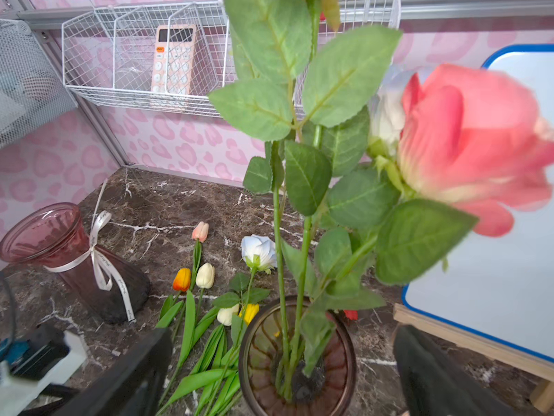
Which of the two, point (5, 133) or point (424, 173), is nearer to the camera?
point (424, 173)

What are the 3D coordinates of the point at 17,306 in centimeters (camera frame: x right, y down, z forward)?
(-55.7, 19.7, 50.0)

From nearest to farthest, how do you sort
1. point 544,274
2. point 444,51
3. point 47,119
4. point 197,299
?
point 544,274
point 444,51
point 197,299
point 47,119

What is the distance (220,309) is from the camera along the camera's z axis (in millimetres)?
445

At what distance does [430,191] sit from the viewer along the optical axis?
0.104m

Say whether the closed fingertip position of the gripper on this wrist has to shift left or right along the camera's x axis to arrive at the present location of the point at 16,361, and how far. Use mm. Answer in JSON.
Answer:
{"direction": "left", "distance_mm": 241}

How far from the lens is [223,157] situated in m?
0.676

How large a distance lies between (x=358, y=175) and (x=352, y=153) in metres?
0.012

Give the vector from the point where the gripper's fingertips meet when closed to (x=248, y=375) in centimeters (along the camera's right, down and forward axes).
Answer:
(-2.5, 8.0, 10.0)

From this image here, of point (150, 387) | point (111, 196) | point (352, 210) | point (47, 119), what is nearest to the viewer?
point (150, 387)

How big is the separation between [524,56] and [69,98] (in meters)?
0.852

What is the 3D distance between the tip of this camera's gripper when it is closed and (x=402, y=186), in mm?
88

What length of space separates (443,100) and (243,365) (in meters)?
0.215

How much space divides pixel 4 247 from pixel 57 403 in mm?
200

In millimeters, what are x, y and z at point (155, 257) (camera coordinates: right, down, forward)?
(-286, 108, 549)

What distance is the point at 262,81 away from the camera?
129 millimetres

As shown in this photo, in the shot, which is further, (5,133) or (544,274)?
(5,133)

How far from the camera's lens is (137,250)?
0.566 m

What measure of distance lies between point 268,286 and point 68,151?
2.339 feet

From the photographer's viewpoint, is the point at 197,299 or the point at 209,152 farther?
the point at 209,152

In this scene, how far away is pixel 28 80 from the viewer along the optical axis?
52.5 centimetres

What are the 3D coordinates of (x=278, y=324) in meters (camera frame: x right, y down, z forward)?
(0.002, 0.107, 0.229)

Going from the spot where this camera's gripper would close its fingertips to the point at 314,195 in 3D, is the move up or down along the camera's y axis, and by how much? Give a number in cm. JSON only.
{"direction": "up", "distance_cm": 5.8}

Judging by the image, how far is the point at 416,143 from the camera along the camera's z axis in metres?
0.100

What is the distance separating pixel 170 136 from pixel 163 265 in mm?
363

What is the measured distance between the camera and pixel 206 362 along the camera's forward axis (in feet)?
1.259

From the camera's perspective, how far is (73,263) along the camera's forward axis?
34.7 centimetres
